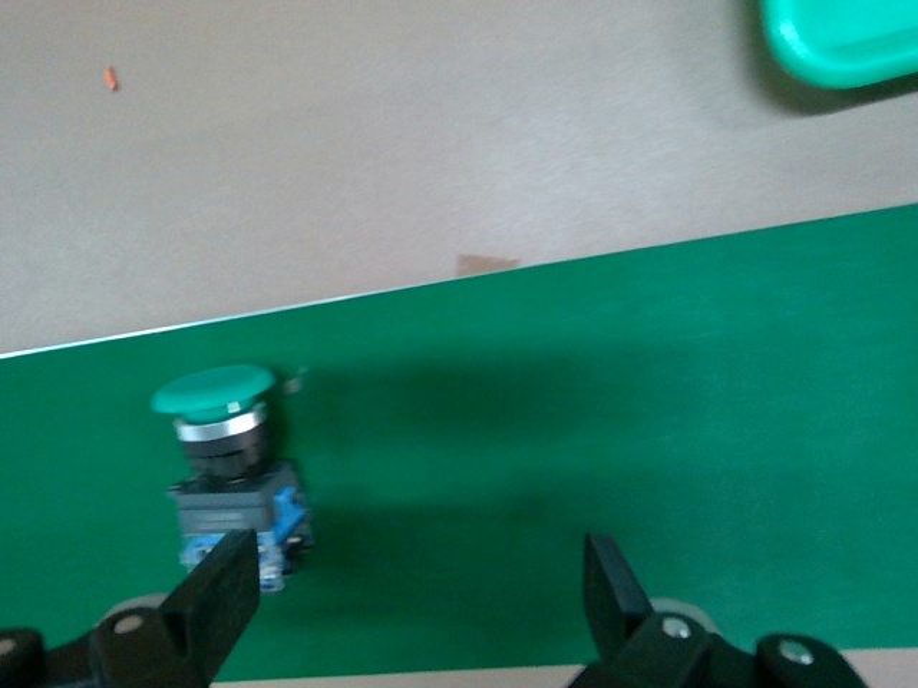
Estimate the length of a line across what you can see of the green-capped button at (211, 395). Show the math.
Real size ≈ 4.2 cm
Opposite edges: (154, 410), (273, 380)
Size in pixels = √((273 − 154)² + (410 − 380)²) = 123 px
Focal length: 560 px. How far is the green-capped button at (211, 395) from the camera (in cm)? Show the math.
Distance = focal length × real size ÷ size in pixels = 560 × 4.2 ÷ 123 = 19.1 cm
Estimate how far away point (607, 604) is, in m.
0.123
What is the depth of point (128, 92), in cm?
27.6
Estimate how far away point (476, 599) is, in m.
0.207
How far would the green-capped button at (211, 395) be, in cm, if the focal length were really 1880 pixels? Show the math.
Distance = focal length × real size ÷ size in pixels = 1880 × 4.2 ÷ 123 = 64.2 cm
